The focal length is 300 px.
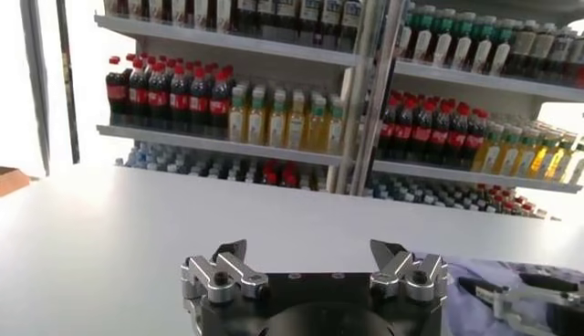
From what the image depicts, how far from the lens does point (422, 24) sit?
104.8cm

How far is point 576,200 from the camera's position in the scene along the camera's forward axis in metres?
1.28

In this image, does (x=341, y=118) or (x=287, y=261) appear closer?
(x=287, y=261)

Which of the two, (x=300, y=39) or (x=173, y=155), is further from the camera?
(x=173, y=155)

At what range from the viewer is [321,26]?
1.03m

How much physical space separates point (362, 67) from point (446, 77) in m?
0.31

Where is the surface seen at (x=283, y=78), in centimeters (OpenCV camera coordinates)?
(-4.0, -43.3, 137.7)

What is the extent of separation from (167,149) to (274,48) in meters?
0.64

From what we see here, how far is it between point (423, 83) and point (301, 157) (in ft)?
2.42

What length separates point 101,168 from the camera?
554 mm

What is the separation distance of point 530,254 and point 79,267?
25.18 inches

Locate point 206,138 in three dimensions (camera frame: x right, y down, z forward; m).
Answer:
(-0.307, -0.124, 1.081)

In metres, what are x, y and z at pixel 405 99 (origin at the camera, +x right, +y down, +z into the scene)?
(0.438, -0.285, 1.159)

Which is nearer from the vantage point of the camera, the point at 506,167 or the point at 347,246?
the point at 347,246

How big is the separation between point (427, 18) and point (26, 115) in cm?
212.4

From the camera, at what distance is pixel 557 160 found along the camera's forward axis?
117.0 cm

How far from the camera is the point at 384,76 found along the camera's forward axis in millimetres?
935

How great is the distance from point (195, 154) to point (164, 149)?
0.440 ft

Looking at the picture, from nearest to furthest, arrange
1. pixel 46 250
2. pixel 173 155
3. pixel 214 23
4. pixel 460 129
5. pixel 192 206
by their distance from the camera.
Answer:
pixel 46 250 → pixel 192 206 → pixel 214 23 → pixel 460 129 → pixel 173 155

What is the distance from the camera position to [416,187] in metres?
1.31

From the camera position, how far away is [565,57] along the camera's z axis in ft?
3.56

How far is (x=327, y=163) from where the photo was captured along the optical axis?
1.11 m

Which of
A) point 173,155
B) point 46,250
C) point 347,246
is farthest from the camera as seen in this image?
point 173,155
